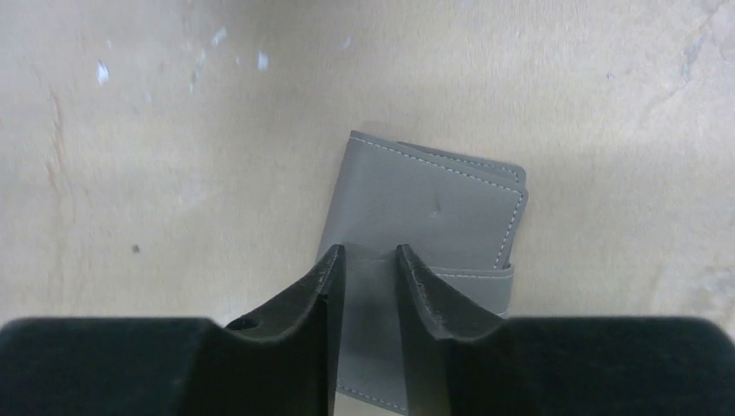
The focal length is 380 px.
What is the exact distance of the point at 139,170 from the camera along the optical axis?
0.17 meters

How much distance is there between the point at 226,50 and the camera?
6.45 inches

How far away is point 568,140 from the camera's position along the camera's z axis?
0.17m

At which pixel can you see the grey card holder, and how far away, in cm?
(433, 204), 16.3 cm

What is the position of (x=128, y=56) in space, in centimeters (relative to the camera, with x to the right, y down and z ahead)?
(-10.9, -7.0, 16.4)

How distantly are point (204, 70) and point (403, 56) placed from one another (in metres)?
0.09

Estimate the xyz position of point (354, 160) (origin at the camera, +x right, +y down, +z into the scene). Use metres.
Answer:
(-0.009, -0.023, 0.164)

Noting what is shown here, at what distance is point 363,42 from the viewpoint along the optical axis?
0.536 ft

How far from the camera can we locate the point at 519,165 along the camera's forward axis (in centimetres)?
16.6

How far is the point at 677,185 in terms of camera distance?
166 millimetres

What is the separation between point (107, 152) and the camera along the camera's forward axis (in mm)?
167

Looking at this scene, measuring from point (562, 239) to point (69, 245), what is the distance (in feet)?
0.73

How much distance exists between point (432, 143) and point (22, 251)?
0.632ft

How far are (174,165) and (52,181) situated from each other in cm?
5.7

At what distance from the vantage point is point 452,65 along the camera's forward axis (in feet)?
0.54
